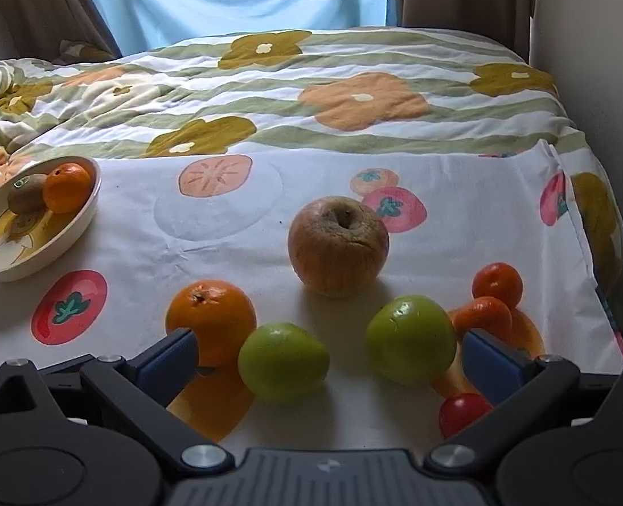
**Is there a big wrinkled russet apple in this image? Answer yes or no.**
Yes.

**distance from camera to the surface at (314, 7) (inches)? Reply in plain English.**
As far as I can tell, the surface at (314, 7) is 57.6 inches from the camera.

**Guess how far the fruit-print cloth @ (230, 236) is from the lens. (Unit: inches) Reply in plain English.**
The range from the camera to the fruit-print cloth @ (230, 236) is 14.7 inches.

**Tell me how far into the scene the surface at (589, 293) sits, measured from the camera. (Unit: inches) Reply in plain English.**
The scene depth at the surface at (589, 293) is 8.8 inches.

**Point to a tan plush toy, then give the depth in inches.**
This image doesn't seem to have a tan plush toy in it.

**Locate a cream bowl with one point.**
(82, 224)

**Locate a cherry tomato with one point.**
(463, 411)

